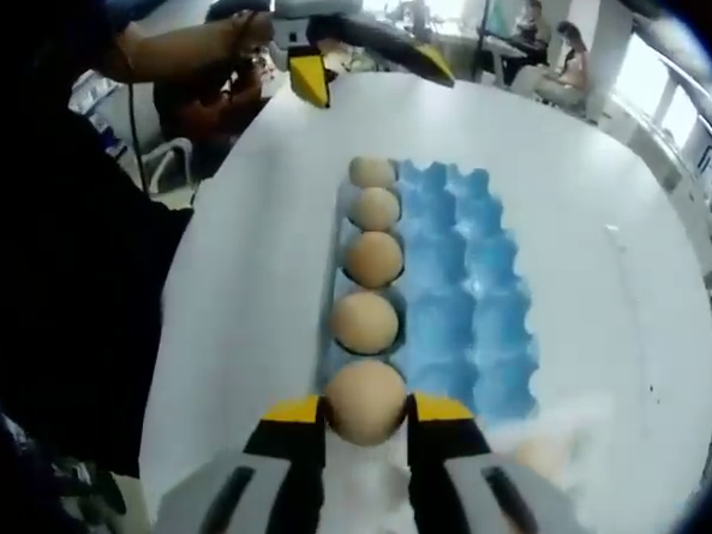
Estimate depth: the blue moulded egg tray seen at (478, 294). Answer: Approx. 0.155 metres.
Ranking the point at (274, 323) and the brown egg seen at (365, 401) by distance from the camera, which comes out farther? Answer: The point at (274, 323).
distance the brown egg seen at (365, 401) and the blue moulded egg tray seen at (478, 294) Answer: Approx. 0.107 metres.
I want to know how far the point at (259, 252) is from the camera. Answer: Approx. 0.227 metres.
